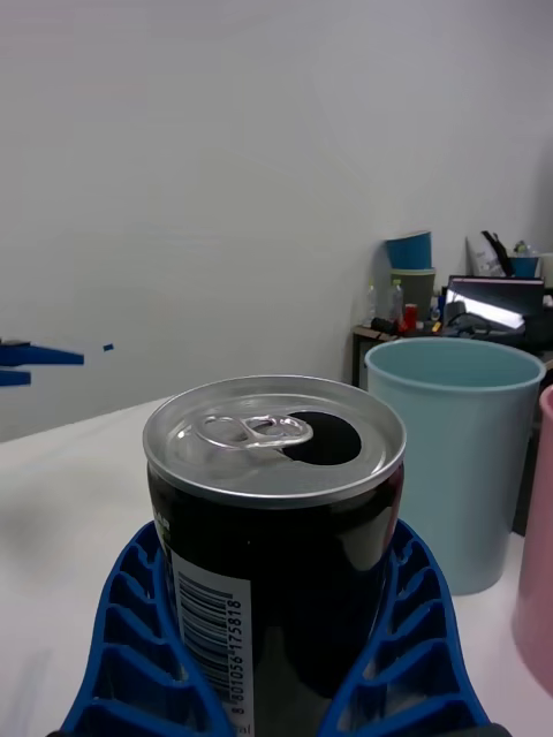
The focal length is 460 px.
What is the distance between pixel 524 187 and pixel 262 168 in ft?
6.263

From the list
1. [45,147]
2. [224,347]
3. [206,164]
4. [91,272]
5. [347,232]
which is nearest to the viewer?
[45,147]

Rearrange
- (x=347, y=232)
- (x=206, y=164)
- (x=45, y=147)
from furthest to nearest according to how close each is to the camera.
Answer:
(x=347, y=232)
(x=206, y=164)
(x=45, y=147)

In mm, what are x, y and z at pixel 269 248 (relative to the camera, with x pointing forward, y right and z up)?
(1637, -10, 448)

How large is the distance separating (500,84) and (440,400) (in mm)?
2603

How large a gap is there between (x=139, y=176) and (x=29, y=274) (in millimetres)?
420

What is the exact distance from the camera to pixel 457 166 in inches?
86.56

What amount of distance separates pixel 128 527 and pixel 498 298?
67.60 inches

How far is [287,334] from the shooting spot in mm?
1787

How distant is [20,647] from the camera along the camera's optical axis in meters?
0.402

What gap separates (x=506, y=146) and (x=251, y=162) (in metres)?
1.690

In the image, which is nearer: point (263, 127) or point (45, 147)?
point (45, 147)

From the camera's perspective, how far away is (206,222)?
1.470m

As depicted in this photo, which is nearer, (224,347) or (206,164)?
(206,164)

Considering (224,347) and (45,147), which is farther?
(224,347)

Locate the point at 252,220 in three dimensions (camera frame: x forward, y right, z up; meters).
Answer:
(1.571, -0.065, 0.526)

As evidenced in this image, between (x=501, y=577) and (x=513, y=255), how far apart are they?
97.93 inches

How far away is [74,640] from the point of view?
40.8cm

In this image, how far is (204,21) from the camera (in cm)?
131.4

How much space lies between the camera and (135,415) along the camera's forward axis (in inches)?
34.73

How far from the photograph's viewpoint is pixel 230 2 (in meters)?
1.349

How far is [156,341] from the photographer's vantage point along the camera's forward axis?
1464mm

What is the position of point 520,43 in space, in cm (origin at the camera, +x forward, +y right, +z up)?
(227.6, 126.3, 167.4)
